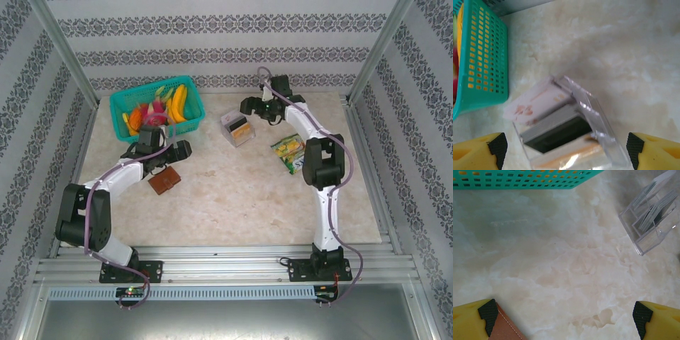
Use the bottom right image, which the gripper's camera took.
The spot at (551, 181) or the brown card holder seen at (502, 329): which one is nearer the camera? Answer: brown card holder seen at (502, 329)
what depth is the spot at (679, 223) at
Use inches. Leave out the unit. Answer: 15.2
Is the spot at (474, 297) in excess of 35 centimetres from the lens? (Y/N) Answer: N
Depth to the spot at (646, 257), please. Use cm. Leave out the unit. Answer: 29.6
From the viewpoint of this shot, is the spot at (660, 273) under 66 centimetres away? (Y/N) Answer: Y
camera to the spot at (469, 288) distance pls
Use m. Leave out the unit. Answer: 0.152
